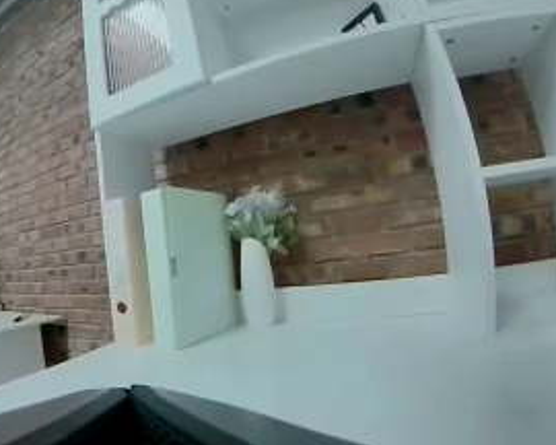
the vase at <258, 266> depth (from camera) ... 0.716 metres.
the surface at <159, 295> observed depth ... 0.561 metres.
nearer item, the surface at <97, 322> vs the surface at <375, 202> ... The surface at <375, 202>.
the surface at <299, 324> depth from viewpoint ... 0.720 metres.
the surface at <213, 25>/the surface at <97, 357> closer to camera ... The surface at <97, 357>.
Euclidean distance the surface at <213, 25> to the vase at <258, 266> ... 0.581 metres.
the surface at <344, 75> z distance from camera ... 0.666 metres.
